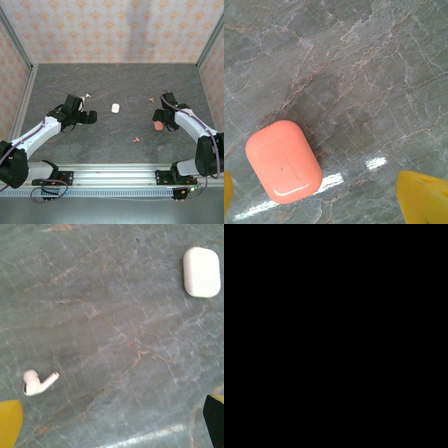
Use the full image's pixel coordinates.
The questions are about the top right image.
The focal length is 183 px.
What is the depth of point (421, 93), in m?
0.14
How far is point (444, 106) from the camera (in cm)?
13.9
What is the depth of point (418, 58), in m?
0.14
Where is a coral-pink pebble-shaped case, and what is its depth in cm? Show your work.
Position in the image: (284, 161)
Edge pixels: (265, 126), (302, 198)
Size in the image = √((302 − 265)² + (198 − 126)²) = 81 px
Physical size ≈ 5.8 cm
Depth = focal length × physical size ÷ size in the image = 183 × 5.8 ÷ 81 = 13.1 cm
